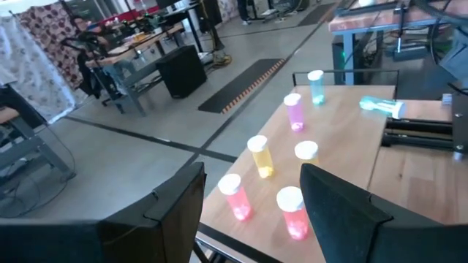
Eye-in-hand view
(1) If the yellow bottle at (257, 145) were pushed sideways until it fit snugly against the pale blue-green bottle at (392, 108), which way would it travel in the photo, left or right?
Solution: right
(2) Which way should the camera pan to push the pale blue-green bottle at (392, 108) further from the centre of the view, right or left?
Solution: left
